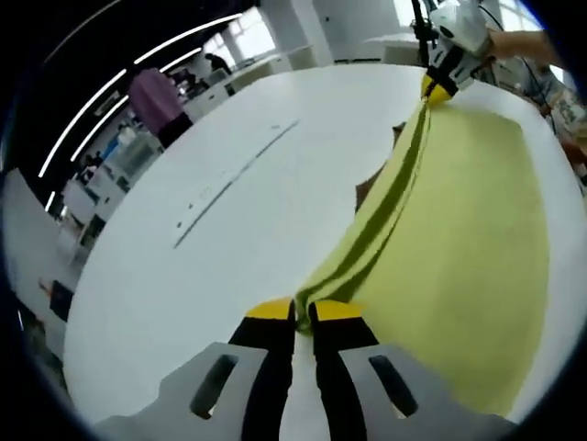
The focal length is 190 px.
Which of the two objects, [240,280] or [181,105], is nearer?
[240,280]

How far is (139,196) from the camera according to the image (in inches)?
16.90

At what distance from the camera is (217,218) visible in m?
0.230

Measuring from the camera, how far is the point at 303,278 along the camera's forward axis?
15.0cm

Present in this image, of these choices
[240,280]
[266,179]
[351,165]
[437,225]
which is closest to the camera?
[437,225]

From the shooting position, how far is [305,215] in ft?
0.617

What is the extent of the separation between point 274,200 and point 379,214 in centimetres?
11.6

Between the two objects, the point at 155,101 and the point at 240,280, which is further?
the point at 155,101

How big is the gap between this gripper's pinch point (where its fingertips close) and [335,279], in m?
0.026

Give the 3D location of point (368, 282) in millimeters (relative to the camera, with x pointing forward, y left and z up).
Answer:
(121, -45, -45)

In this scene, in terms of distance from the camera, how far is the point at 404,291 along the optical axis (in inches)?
4.26

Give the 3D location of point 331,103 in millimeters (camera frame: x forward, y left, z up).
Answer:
(337, -59, 223)

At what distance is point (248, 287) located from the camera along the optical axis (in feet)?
0.524

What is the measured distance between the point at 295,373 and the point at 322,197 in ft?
0.523

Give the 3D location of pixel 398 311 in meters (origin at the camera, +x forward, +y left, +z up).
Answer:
(0.102, -0.062, -0.061)

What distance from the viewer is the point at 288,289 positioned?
148 mm

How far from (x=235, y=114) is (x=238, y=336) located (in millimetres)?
589

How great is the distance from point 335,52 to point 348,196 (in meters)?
5.183

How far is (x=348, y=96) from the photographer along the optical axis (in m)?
0.342

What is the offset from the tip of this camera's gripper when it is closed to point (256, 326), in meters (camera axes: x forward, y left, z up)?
(-0.044, 0.019, -0.002)

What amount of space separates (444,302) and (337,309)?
7.7 cm

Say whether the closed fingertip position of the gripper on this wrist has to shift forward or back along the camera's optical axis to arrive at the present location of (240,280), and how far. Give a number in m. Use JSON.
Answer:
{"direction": "forward", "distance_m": 0.042}

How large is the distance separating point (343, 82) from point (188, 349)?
1.952ft

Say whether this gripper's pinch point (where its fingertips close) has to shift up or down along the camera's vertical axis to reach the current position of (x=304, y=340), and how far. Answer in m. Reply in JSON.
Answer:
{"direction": "down", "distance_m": 0.037}

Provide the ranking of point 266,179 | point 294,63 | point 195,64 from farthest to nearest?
point 195,64 > point 294,63 > point 266,179

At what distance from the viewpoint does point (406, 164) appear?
16.9cm

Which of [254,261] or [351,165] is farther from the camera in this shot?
[351,165]
